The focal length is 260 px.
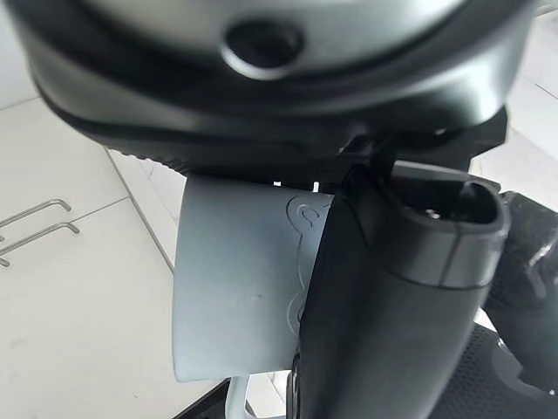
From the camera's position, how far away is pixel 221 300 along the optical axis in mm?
80

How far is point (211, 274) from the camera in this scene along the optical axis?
0.080 metres

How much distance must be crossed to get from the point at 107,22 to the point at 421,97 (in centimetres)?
5.6

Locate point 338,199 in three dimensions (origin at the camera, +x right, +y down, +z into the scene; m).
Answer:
(0.012, -0.005, 0.068)

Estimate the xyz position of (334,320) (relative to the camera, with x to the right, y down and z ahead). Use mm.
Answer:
(11, 26, 69)

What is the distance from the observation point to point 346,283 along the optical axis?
2.56 inches

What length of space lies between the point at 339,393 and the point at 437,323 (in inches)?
1.25

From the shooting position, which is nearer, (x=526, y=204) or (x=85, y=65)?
(x=85, y=65)

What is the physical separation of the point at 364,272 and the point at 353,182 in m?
0.021

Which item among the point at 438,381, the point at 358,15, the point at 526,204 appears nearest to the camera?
the point at 358,15

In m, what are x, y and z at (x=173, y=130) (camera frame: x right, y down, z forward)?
(-0.025, -0.019, 0.055)

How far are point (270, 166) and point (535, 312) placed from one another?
0.378ft

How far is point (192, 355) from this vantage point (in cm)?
7.9

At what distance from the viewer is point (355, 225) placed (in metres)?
0.061

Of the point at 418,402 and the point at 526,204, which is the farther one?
the point at 526,204

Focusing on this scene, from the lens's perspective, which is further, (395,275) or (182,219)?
(182,219)

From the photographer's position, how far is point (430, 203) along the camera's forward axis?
0.060 meters

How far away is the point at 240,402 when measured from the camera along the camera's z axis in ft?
0.343

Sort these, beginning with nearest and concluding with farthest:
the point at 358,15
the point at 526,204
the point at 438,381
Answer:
the point at 358,15
the point at 438,381
the point at 526,204

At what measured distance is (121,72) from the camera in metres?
0.047

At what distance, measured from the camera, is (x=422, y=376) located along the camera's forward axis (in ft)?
0.207

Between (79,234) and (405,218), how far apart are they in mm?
646

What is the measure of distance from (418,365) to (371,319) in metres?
0.015
